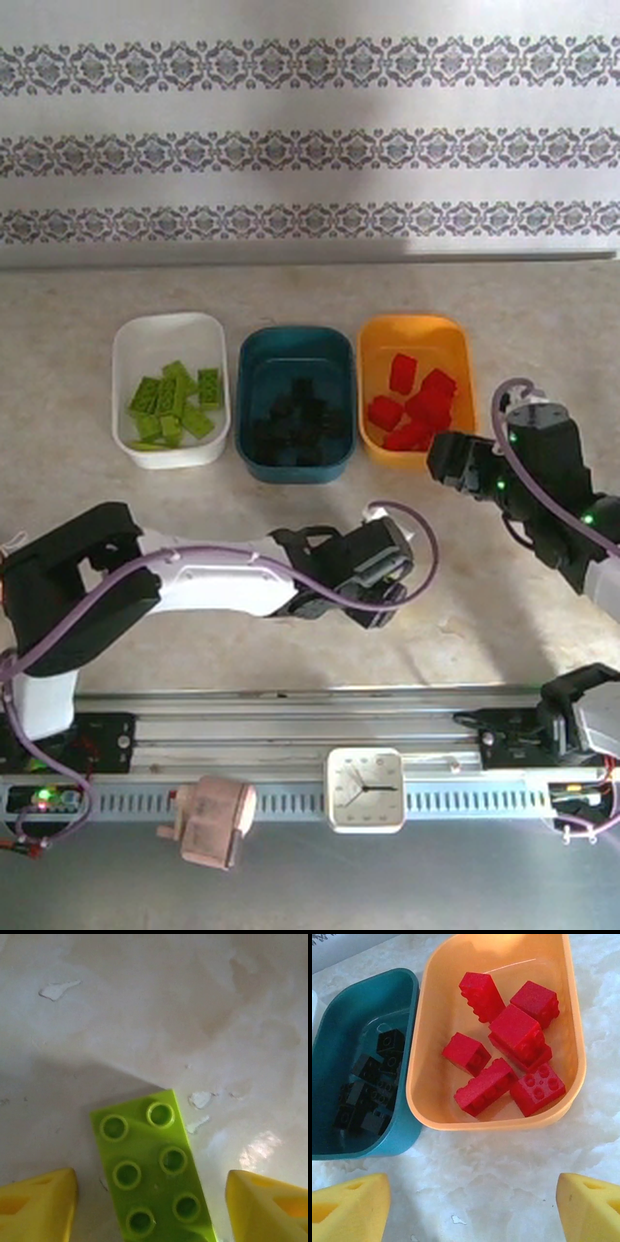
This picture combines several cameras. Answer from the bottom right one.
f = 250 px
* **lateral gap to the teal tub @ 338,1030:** 20 centimetres left
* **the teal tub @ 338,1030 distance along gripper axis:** 31 centimetres
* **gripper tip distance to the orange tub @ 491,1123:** 11 centimetres
